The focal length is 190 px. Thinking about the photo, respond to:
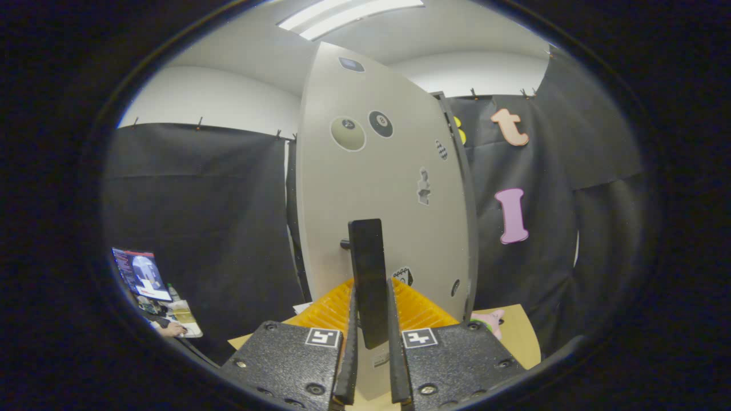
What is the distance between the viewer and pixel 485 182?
2.432 feet

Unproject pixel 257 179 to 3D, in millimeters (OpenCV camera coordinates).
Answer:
(-750, -253, 1059)

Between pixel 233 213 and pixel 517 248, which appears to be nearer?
pixel 517 248

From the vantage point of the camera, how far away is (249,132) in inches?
39.72

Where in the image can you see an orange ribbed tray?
[332,309]

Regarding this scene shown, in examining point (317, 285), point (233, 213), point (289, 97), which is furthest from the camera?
point (289, 97)

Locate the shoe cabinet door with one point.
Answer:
(376, 188)

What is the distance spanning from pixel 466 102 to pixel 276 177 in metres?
1.32

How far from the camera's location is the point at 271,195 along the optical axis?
1.13 meters

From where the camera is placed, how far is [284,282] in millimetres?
1080

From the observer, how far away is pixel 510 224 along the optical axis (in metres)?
0.68

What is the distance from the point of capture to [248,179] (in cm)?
100.9

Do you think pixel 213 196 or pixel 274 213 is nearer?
pixel 213 196

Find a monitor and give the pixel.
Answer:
[140,273]

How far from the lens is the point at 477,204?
76.2cm

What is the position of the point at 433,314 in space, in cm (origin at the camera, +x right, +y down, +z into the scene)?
(3.5, 6.5, 8.5)

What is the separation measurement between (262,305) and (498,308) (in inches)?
53.75

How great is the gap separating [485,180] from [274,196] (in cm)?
125.0

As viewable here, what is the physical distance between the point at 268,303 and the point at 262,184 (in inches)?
35.50

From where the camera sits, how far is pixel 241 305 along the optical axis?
31.64 inches

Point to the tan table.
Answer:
(523, 337)
